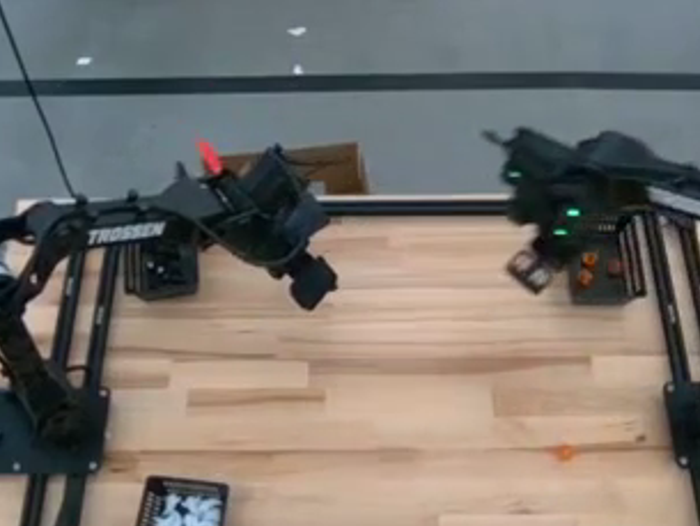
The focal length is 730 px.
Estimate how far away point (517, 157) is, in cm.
86.7
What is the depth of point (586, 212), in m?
0.850
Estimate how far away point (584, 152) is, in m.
0.792
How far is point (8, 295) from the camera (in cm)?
69.5
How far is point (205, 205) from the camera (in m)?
0.832
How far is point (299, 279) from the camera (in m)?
0.944
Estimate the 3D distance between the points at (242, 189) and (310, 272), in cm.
13.5
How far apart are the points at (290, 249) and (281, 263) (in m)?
0.022
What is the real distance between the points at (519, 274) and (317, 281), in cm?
25.8
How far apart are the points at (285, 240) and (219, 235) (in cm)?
12.0
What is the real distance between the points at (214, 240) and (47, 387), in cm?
27.6
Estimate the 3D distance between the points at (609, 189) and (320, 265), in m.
0.365
